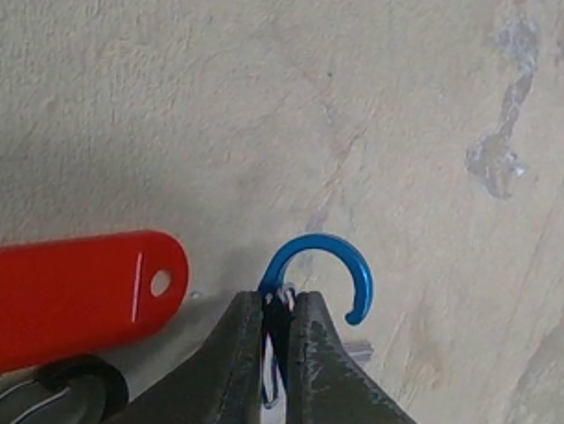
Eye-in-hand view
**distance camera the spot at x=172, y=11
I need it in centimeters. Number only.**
13.4

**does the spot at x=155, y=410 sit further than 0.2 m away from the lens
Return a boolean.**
false

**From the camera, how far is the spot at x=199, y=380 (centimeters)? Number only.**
9.6

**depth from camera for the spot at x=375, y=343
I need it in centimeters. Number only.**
20.4

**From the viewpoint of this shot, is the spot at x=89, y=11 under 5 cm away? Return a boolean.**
false

